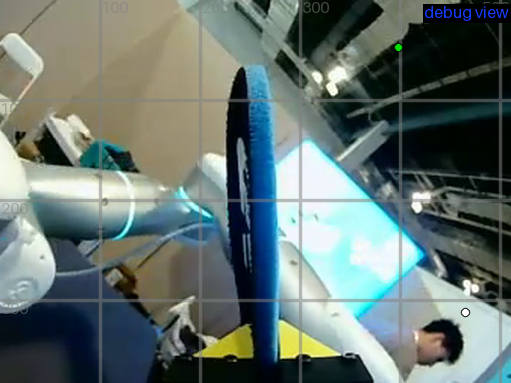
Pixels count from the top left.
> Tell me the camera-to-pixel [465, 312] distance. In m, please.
Its depth is about 2.47 m.
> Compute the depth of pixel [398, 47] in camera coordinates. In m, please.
About 5.98 m from the camera.
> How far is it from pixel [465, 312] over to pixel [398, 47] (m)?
The distance is about 5.67 m.
